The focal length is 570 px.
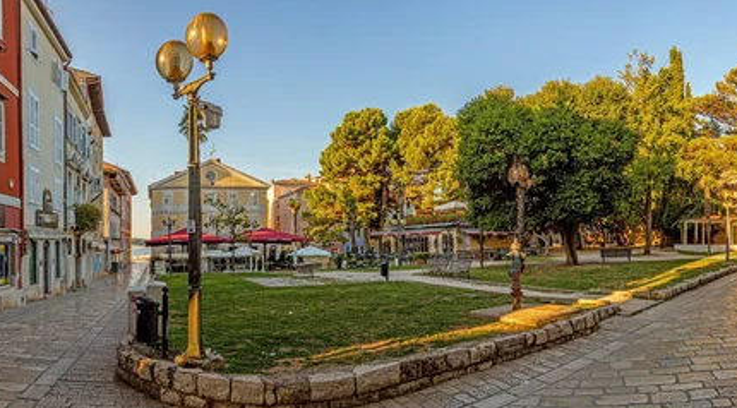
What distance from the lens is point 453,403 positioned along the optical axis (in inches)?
213

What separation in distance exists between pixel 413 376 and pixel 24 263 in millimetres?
16192

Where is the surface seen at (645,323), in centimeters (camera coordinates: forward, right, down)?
(942, 480, 206)

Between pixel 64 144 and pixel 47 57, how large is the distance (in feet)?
12.8

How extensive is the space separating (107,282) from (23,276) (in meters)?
14.7

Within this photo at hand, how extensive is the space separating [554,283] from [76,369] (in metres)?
12.6

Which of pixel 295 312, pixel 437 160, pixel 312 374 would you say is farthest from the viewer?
pixel 437 160

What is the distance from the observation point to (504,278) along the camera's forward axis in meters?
18.5

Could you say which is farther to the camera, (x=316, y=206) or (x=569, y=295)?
(x=316, y=206)

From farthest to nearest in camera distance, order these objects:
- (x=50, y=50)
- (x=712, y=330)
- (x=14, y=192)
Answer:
1. (x=50, y=50)
2. (x=14, y=192)
3. (x=712, y=330)

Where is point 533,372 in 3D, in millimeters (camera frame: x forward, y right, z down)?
(6399, 1916, 1951)

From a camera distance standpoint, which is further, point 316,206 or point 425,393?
point 316,206

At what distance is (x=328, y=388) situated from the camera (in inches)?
205

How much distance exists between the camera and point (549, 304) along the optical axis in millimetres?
10715

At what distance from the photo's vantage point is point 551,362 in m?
6.85

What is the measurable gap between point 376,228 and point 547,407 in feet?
130

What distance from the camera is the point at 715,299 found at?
12275 millimetres

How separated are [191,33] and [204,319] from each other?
5.79m

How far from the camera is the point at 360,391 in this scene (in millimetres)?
5356

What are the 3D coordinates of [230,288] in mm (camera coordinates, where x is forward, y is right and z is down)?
(17778, -4120, 2577)

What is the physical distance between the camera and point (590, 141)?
21755 mm

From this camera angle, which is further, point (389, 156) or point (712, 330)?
point (389, 156)

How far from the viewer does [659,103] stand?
32.5 meters
